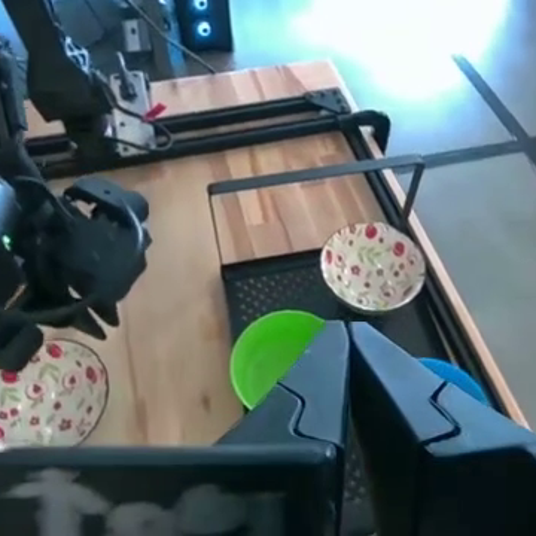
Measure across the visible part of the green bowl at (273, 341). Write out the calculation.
Real span ~ 10.2 cm
Opposite edges: (235, 389), (297, 312)
Span in the image = sqrt((297 - 235)**2 + (389 - 312)**2) = 99 px
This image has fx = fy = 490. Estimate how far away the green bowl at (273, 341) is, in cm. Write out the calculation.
Depth = focal length * real span / span in the image = 490 * 10.2 / 99 = 50.5 cm
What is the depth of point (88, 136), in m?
0.655
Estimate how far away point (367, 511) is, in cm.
45.1
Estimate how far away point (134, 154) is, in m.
0.692
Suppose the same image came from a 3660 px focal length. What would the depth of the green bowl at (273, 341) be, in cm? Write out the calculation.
Depth = focal length * real span / span in the image = 3660 * 10.2 / 99 = 377.1 cm
